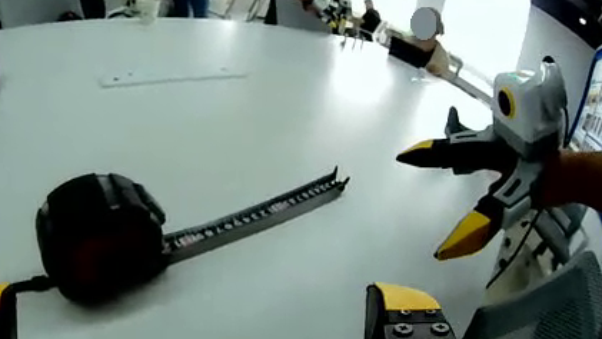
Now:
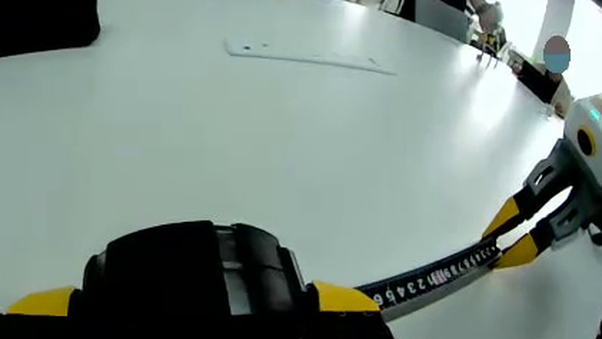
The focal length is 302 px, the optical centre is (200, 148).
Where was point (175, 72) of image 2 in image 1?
[61, 108]
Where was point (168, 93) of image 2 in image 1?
[59, 125]
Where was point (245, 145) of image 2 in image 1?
[119, 151]
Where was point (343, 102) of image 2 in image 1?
[195, 107]
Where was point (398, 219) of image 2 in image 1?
[242, 179]
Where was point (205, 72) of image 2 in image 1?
[84, 104]
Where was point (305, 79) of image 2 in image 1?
[163, 96]
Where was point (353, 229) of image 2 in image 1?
[205, 190]
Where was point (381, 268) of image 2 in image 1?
[230, 211]
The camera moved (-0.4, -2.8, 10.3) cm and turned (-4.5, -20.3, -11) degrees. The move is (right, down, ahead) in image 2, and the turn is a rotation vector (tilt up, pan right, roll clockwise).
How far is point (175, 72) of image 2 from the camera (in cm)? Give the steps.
Same point in image 1: (61, 108)
Lens distortion: too large to triangulate
Estimated depth ≈ 35.0 cm
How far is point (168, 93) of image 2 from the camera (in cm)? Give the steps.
Same point in image 1: (59, 125)
Lens distortion: too large to triangulate
Estimated depth ≈ 31.1 cm
